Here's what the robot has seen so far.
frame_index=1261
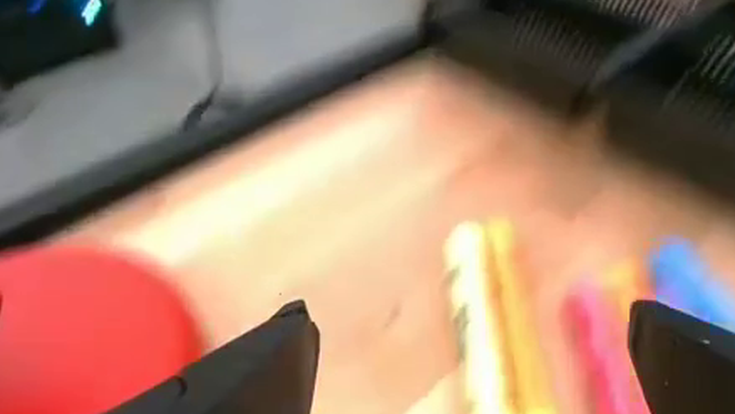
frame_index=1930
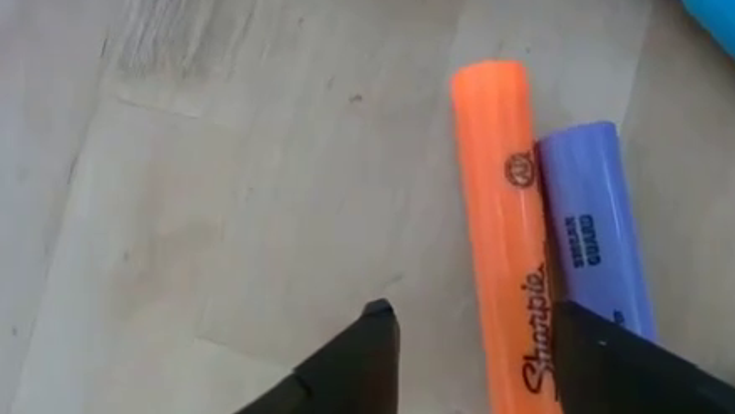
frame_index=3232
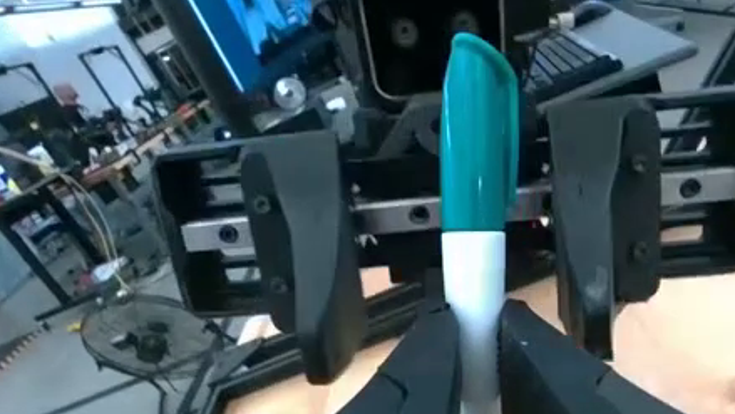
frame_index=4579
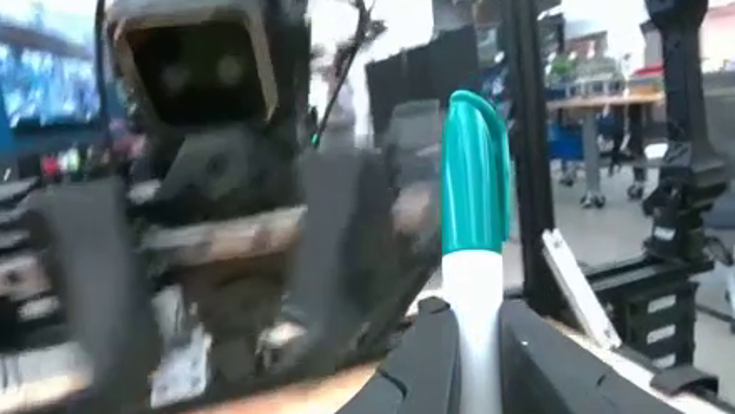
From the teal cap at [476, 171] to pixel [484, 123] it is 1.2 cm.
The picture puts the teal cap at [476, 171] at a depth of 11.1 cm.
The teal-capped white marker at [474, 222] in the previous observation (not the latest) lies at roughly 9.7 cm from the camera.
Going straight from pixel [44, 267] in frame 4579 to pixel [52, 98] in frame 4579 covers 100.2 cm.
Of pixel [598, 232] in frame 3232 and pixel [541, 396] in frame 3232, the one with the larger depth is pixel [598, 232] in frame 3232.
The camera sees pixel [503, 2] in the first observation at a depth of 46.1 cm.
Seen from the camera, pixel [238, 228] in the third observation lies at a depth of 17.7 cm.
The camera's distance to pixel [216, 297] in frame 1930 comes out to 14.5 cm.
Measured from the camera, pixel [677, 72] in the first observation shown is 36.9 cm away.
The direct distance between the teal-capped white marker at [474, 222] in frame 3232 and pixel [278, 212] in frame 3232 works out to 7.7 cm.
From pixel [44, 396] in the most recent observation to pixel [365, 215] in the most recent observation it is 56.3 cm.
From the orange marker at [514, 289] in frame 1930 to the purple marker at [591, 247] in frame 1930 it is 1.9 cm.
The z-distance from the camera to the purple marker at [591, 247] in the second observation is 11.1 cm.
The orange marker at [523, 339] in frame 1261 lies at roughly 24.5 cm from the camera.
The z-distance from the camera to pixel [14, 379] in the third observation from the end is 15.5 cm.
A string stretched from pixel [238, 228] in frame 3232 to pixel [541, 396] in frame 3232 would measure 12.6 cm.
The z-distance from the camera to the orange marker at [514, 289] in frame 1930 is 11.3 cm.
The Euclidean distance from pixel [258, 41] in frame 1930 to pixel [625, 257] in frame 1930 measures 10.7 cm.
